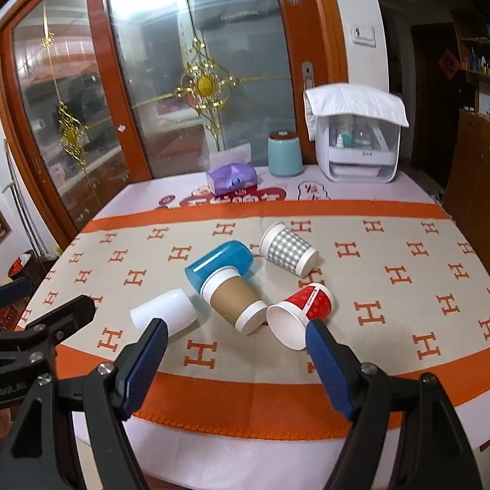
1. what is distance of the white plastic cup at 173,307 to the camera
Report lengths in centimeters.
32.1 centimeters
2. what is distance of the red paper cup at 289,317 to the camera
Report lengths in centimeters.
28.4 centimeters
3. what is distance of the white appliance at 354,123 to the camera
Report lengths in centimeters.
51.6 centimeters
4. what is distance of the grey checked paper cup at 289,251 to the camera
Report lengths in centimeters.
36.8 centimeters
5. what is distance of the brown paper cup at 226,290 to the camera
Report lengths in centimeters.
31.5 centimeters
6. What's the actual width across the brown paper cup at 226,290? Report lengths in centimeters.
5.8 centimeters
